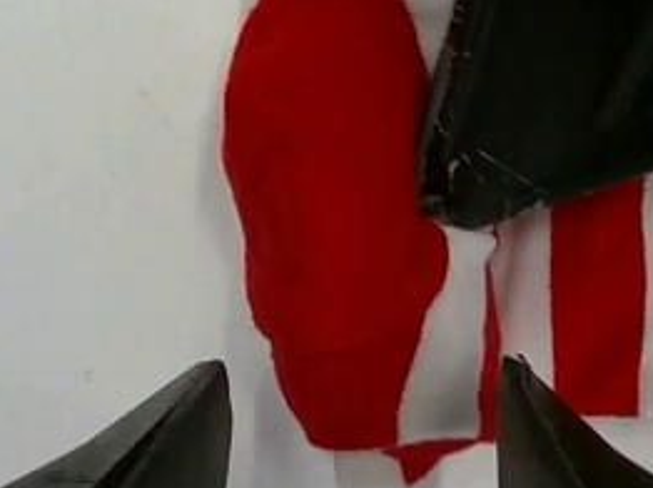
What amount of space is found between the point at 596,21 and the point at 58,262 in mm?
105

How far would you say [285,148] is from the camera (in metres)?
0.147

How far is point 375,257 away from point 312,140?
2.0 centimetres

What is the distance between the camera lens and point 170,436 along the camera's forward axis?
11.4cm

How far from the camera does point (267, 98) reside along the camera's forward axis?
14.7 centimetres

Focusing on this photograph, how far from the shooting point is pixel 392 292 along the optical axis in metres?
0.149

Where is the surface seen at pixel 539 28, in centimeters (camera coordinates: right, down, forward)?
(2.8, -2.8, 12.7)

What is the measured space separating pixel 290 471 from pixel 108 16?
90 millimetres

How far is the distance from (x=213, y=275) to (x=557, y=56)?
0.079 m

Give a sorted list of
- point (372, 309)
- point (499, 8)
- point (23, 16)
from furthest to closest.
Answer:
point (23, 16), point (372, 309), point (499, 8)

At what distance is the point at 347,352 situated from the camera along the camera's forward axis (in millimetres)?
148

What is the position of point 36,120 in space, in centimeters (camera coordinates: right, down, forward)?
(-5.0, -2.1, 17.4)

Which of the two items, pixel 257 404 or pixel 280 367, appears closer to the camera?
pixel 280 367

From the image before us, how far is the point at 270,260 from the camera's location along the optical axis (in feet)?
0.494

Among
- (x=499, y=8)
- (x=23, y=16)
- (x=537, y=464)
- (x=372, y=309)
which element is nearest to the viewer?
(x=537, y=464)

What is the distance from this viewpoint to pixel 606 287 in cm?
16.8

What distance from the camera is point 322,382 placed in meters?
0.150

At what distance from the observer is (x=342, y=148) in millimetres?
146

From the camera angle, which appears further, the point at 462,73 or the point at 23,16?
the point at 23,16

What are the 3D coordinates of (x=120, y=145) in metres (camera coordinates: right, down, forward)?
(-0.036, -0.017, 0.175)

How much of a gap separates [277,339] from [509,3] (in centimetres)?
6.2
